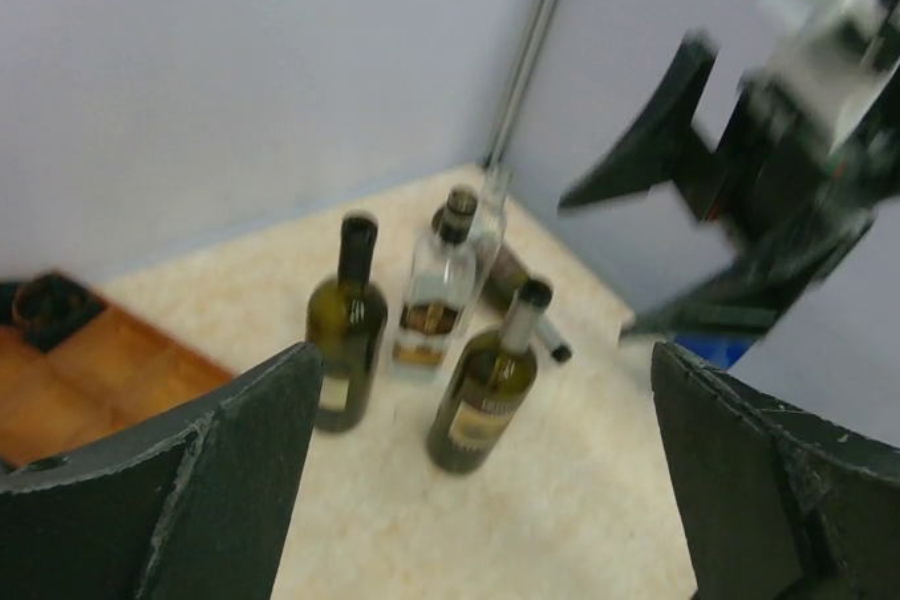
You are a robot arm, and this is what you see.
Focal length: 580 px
[request] fingertips—the wine bottle at 348,311 distance?
[reply] 37.7 centimetres.
